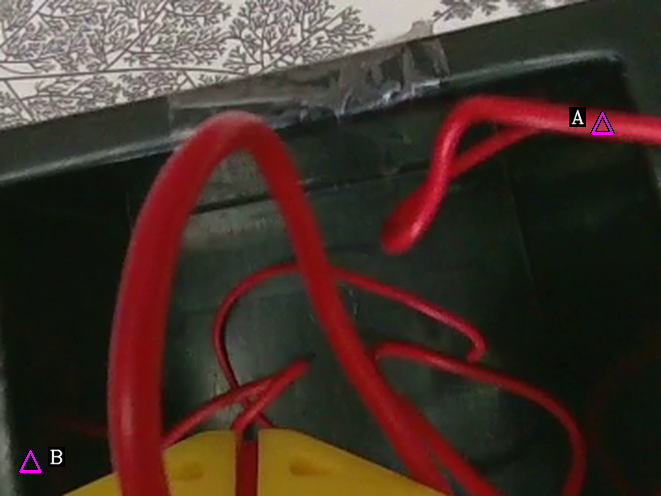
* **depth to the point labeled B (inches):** 4
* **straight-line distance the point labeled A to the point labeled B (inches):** 4
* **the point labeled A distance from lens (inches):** 4
